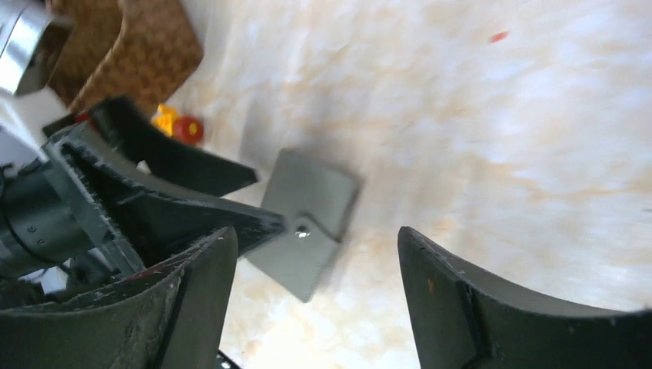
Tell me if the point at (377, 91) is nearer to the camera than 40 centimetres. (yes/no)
Yes.
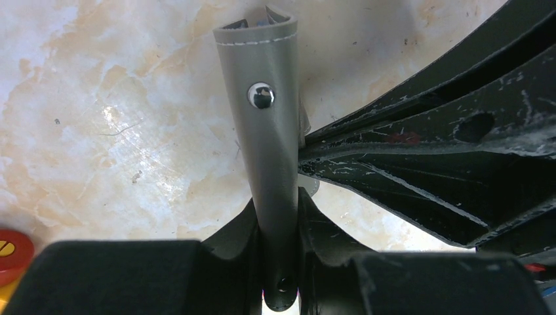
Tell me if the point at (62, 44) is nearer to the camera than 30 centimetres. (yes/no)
Yes.
